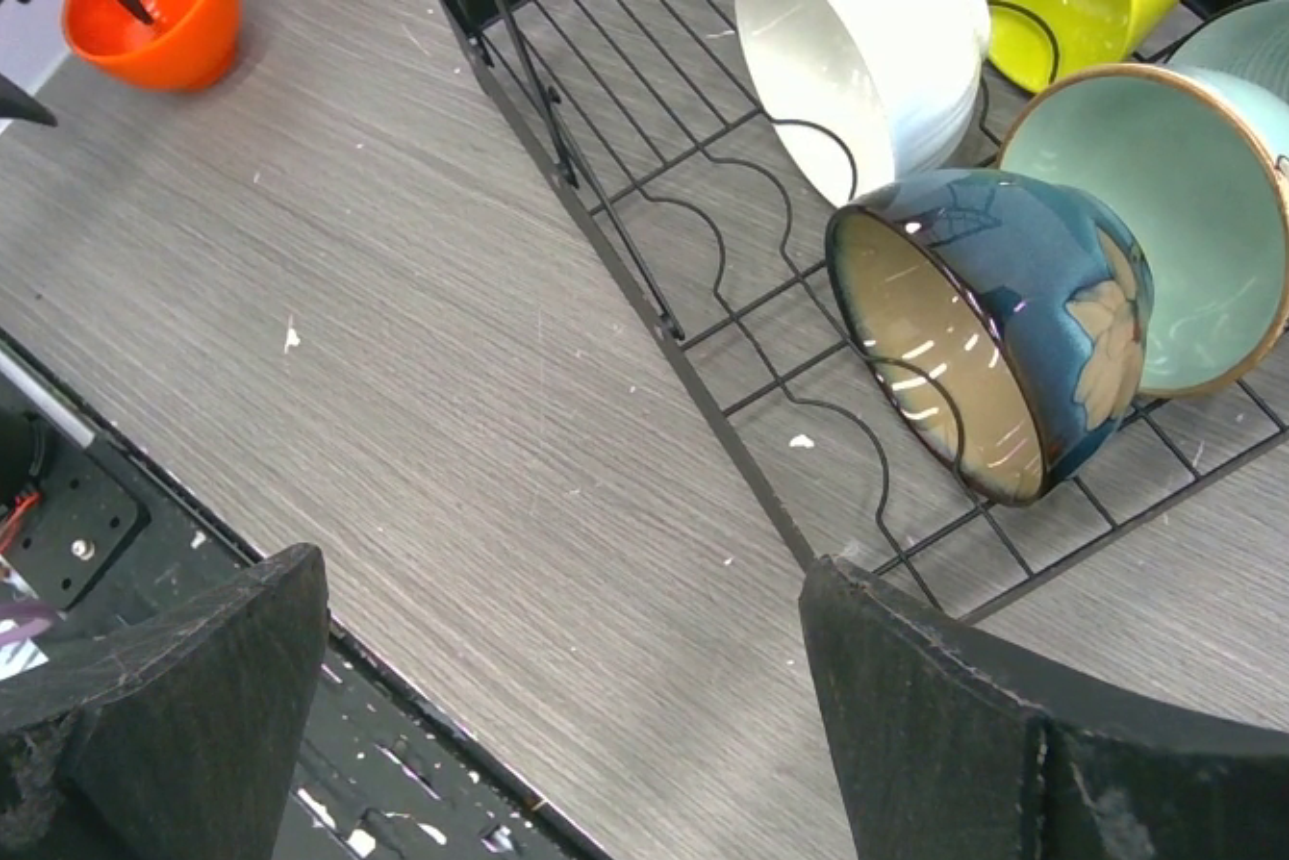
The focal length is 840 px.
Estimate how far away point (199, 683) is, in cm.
9.8
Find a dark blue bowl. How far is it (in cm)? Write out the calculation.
Location: (987, 268)
Edges: (925, 174), (1092, 453)
Apparent size = √((1092 - 925)² + (453 - 174)²) = 325 px
Real size ≈ 10.2 cm
Depth = focal length × real size / apparent size = 840 × 10.2 / 325 = 26.4 cm
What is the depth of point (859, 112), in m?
0.370
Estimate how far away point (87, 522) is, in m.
0.445
